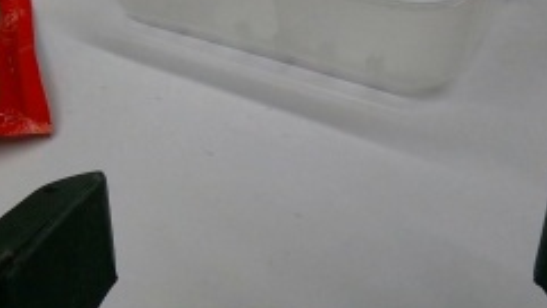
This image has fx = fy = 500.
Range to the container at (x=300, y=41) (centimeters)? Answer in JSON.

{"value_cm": 24.0}

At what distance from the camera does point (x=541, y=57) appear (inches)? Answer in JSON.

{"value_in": 9.3}

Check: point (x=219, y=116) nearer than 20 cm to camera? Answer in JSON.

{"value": false}

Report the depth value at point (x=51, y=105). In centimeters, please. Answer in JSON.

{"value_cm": 26.2}

